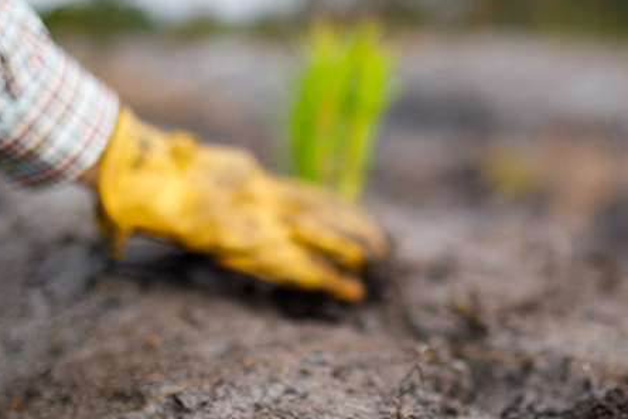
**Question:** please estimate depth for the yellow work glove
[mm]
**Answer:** 549 millimetres

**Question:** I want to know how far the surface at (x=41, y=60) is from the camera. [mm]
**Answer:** 468 millimetres

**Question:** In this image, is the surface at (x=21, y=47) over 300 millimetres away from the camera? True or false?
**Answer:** true

